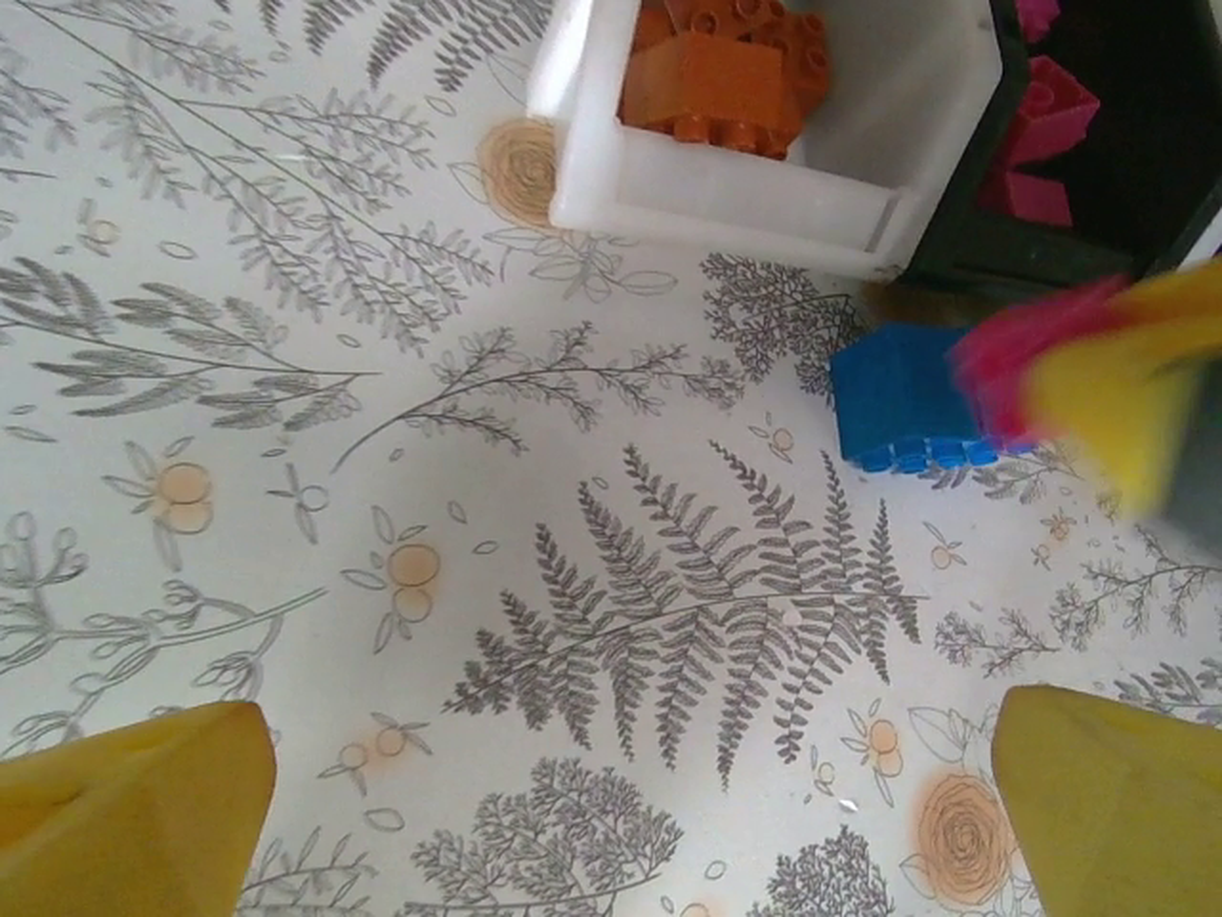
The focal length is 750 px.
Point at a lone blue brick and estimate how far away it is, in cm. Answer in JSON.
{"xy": [913, 398], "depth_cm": 23.2}
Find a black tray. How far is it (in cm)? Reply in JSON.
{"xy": [1070, 260], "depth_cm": 26.4}
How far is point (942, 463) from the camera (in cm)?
24.7
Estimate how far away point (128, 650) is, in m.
0.166
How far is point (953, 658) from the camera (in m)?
0.253
